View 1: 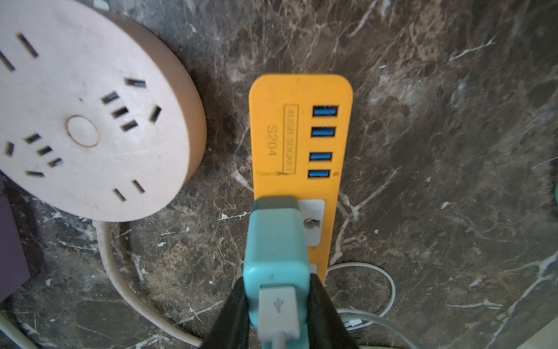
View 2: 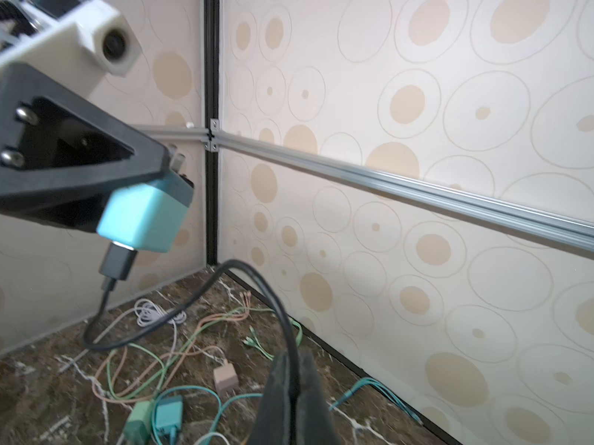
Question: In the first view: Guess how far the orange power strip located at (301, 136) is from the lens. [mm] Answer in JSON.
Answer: {"result_mm": 97}

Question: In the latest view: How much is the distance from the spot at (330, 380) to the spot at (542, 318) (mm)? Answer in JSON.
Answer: {"result_mm": 397}

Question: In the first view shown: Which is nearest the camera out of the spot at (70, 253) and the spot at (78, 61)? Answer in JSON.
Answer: {"result": "spot at (78, 61)"}

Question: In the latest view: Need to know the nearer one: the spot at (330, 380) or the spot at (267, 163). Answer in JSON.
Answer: {"result": "spot at (330, 380)"}

